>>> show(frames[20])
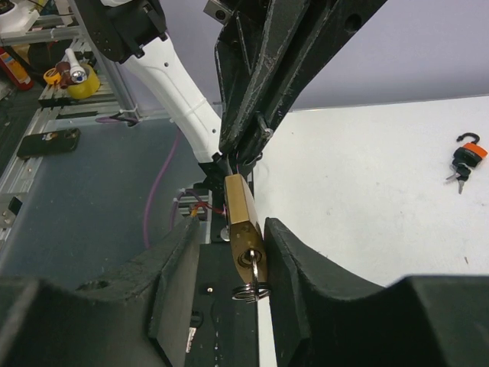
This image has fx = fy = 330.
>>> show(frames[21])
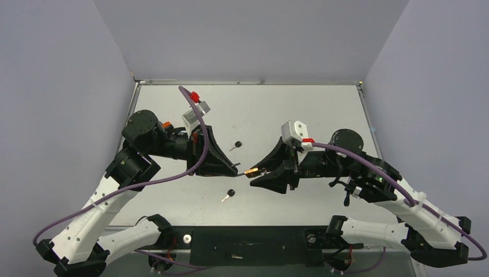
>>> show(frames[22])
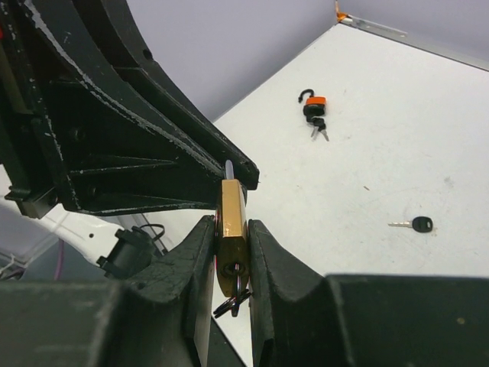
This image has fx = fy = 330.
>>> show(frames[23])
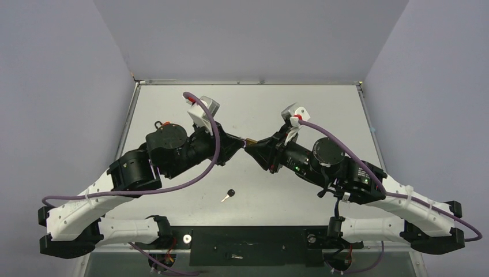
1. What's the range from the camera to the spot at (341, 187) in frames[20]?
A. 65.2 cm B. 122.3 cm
A. 65.2 cm
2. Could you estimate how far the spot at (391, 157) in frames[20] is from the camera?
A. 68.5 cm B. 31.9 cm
A. 68.5 cm
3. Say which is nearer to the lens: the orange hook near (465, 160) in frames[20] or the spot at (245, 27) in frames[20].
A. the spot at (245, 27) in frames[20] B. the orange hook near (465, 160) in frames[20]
A. the spot at (245, 27) in frames[20]
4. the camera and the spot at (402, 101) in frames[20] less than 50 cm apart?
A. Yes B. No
B. No
